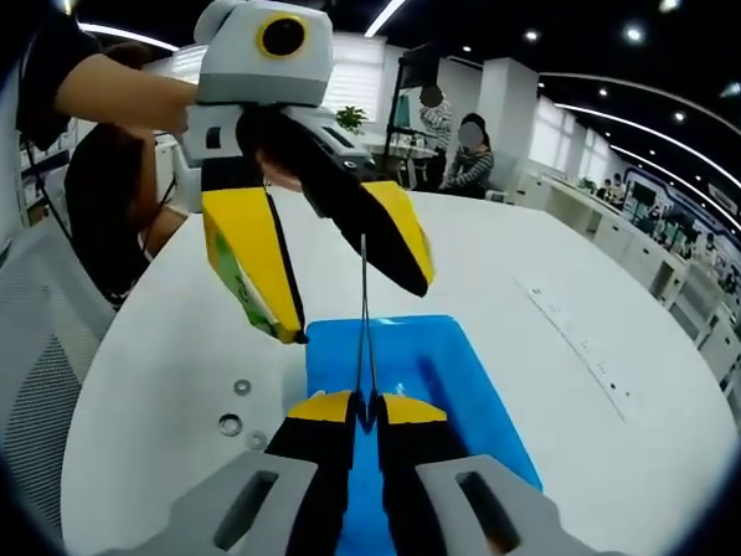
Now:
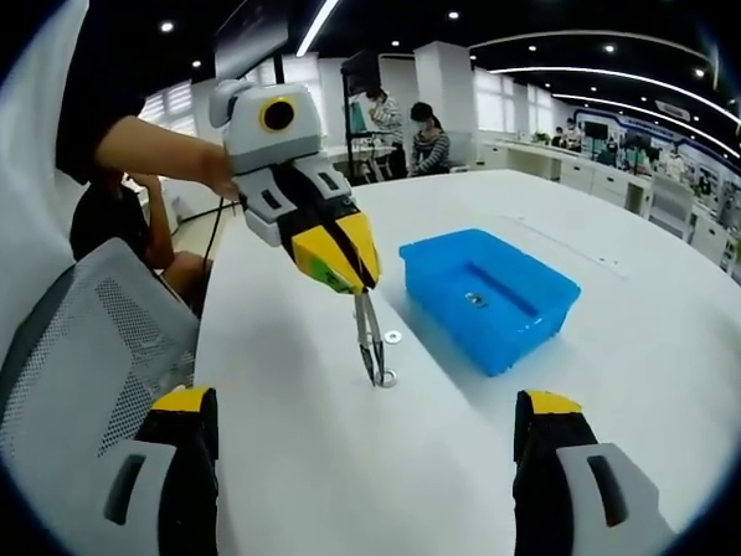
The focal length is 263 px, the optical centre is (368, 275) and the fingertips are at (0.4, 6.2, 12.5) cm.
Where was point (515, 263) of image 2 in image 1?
[472, 384]
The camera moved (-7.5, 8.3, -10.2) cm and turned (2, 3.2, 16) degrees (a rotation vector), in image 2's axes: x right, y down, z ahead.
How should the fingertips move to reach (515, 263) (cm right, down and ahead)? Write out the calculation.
Same point in image 1: (472, 384)
Lens distortion: too large to triangulate
Estimated depth: about 26.6 cm
Right of the camera: about 16.8 cm
Down from the camera: about -1.3 cm
Offset = (right, down, depth) - fingertips = (16.8, -1.3, 26.6) - (0.4, 6.2, 12.5) = (16.4, -7.5, 14.1) cm
Between the fingers? no
